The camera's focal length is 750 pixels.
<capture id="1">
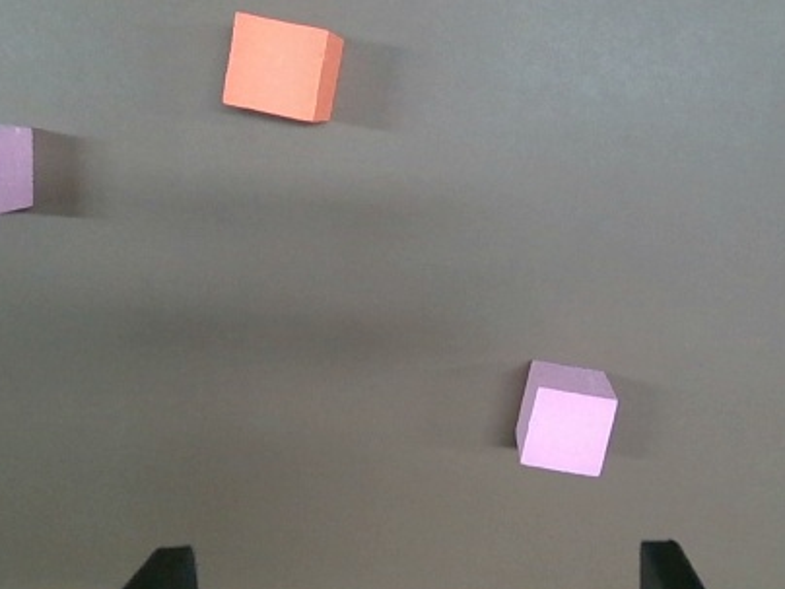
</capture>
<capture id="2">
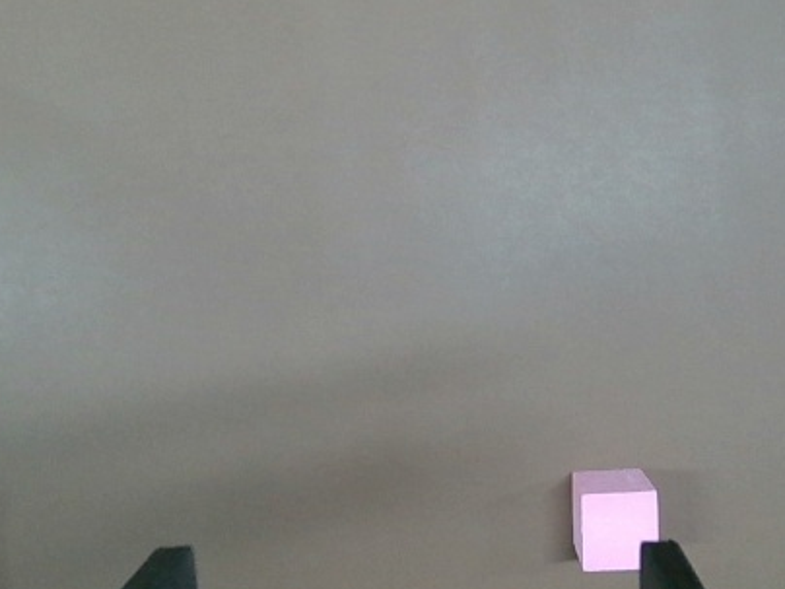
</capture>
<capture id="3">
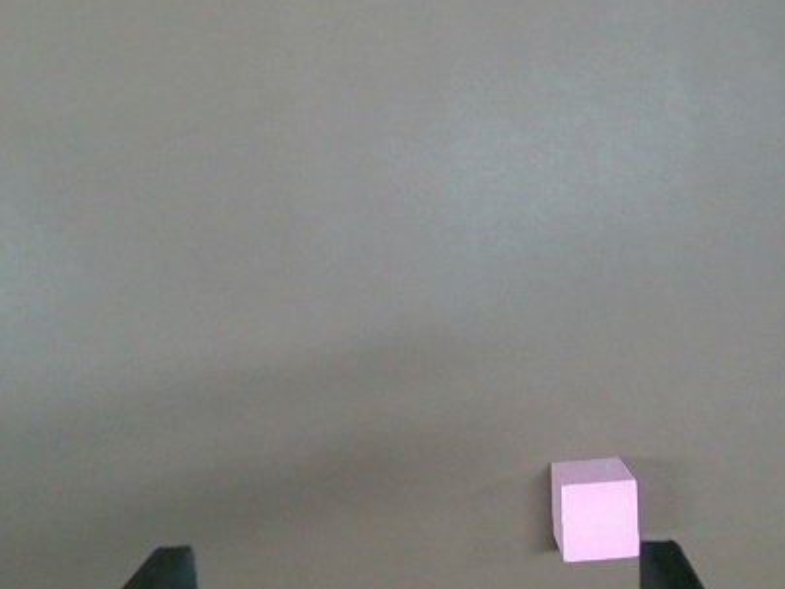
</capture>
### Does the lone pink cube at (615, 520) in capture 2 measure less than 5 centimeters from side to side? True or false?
false

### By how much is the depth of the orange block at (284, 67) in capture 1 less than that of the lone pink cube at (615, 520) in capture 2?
9.2 centimeters

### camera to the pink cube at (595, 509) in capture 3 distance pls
58.3 centimeters

